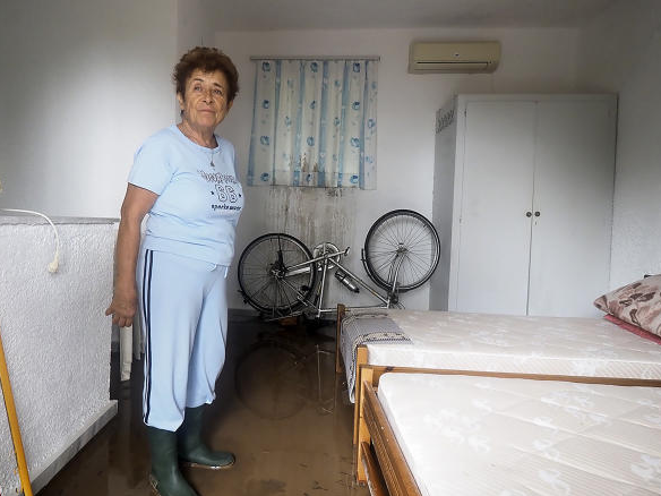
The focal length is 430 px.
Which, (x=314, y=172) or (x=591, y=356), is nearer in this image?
(x=591, y=356)

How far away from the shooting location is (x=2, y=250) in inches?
42.2

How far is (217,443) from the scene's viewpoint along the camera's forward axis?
1.72 metres

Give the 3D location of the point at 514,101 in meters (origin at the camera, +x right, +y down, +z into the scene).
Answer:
(1.34, -1.10, 3.55)

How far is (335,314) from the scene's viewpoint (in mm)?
4051

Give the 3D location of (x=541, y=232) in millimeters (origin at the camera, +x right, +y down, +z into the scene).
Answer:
(1557, -112, 3609)

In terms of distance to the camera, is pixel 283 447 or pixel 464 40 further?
pixel 464 40

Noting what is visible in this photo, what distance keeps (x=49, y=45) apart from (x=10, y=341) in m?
2.43

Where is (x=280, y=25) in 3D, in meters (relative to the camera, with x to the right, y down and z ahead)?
(-0.48, -1.99, 3.86)

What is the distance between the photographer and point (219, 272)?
4.56 ft

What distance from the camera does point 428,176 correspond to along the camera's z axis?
4149 mm

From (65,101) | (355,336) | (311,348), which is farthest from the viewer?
(311,348)

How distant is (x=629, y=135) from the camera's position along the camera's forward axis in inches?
134

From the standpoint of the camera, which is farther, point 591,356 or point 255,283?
point 255,283

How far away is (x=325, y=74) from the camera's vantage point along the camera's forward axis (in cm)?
401

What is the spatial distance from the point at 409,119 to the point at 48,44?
2972mm

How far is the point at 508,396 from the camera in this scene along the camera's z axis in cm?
133

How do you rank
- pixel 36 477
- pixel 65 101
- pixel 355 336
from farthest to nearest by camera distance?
pixel 65 101
pixel 355 336
pixel 36 477

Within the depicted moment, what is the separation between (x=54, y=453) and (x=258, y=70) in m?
3.53

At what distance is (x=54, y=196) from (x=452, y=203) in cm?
296

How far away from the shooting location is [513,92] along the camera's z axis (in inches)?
163

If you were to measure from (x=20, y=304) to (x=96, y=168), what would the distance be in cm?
178

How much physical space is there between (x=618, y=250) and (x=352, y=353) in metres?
2.63
